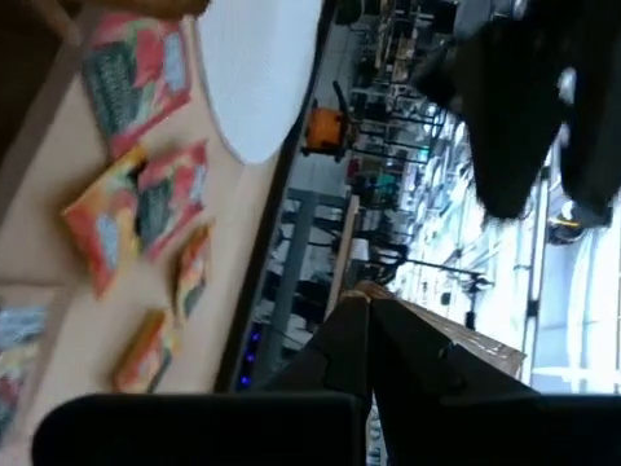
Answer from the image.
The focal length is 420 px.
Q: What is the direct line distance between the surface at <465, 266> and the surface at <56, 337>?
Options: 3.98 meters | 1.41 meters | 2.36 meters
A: 3.98 meters
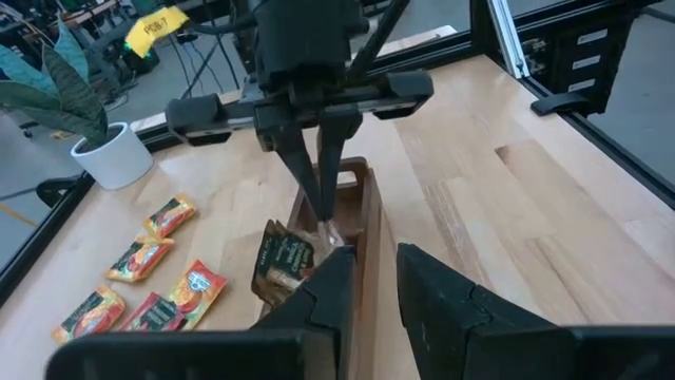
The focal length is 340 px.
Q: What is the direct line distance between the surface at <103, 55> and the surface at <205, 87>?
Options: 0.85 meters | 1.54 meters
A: 1.54 meters
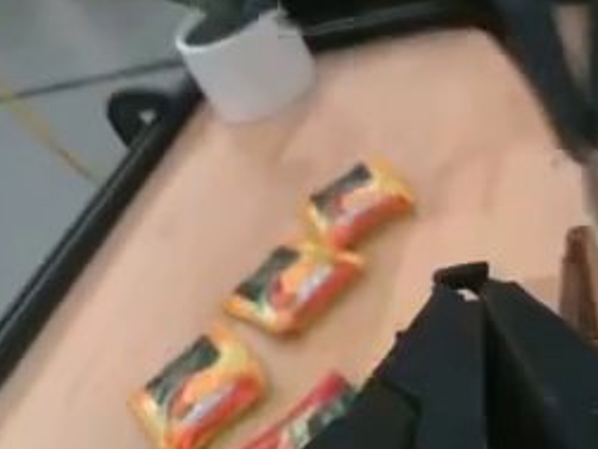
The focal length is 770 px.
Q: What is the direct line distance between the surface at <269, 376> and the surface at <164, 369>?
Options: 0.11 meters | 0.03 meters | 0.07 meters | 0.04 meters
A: 0.07 meters
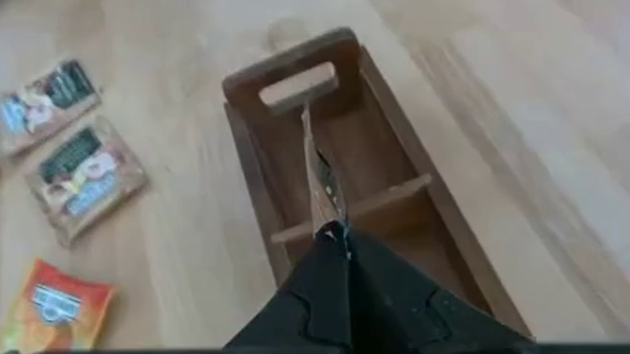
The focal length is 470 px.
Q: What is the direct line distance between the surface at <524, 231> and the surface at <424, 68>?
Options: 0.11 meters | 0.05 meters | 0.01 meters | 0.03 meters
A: 0.11 meters
